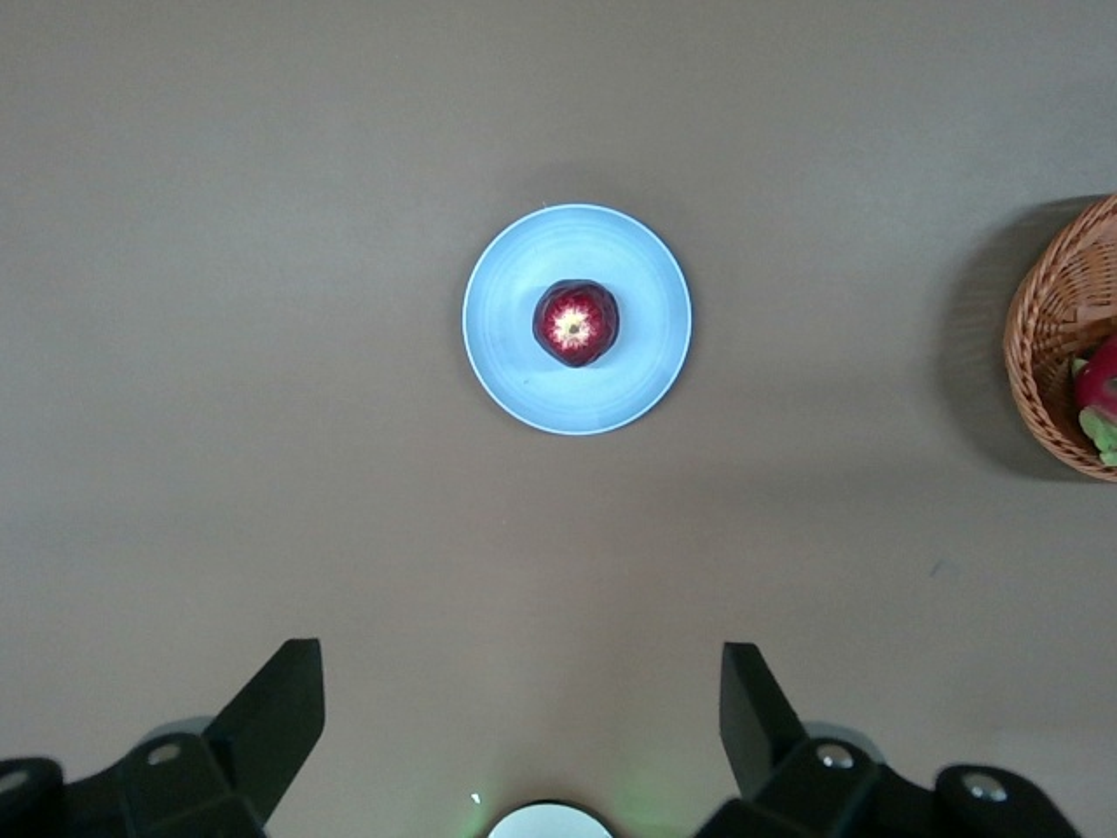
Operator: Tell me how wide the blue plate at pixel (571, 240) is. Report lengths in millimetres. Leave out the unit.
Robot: 199
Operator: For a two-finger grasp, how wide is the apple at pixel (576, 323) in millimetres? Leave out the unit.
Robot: 69
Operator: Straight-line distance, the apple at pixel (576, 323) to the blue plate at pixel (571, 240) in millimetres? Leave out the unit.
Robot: 104
